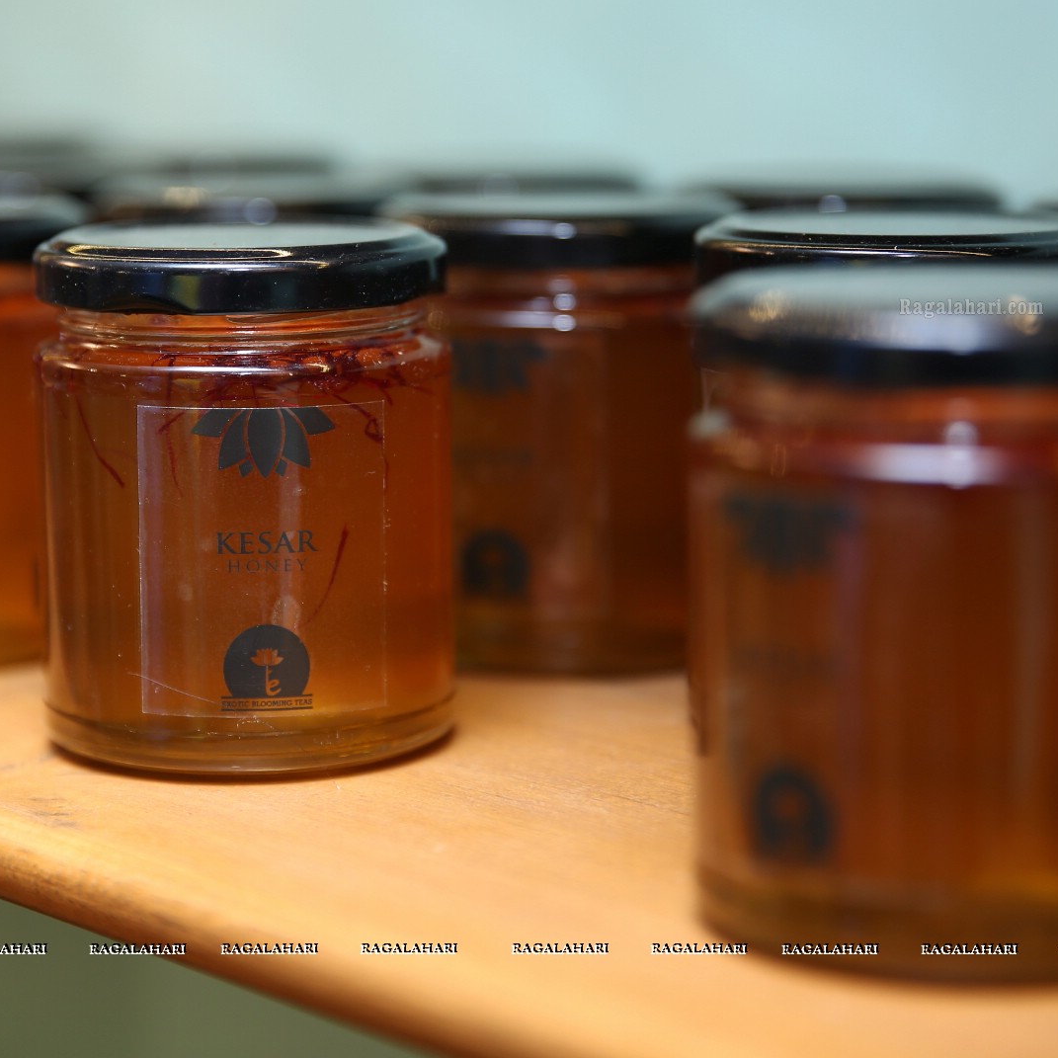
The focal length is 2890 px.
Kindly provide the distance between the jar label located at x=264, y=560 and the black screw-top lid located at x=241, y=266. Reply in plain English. The jar label located at x=264, y=560 and the black screw-top lid located at x=241, y=266 are 4.8 centimetres apart.
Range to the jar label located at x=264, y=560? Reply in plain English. In this image, the depth of the jar label located at x=264, y=560 is roughly 46.9 centimetres.
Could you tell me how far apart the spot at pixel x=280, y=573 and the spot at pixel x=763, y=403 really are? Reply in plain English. Measured point to point, the spot at pixel x=280, y=573 and the spot at pixel x=763, y=403 are 9.6 centimetres apart.
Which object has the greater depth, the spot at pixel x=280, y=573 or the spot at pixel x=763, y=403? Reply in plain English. In this photo, of the spot at pixel x=280, y=573 and the spot at pixel x=763, y=403, the more distant one is the spot at pixel x=280, y=573.
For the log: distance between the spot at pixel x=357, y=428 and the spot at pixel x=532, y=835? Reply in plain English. Between the spot at pixel x=357, y=428 and the spot at pixel x=532, y=835, the distance is 7.2 centimetres.
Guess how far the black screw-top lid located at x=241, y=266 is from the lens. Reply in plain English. Along the camera's viewing axis, the black screw-top lid located at x=241, y=266 is 46.7 centimetres out.
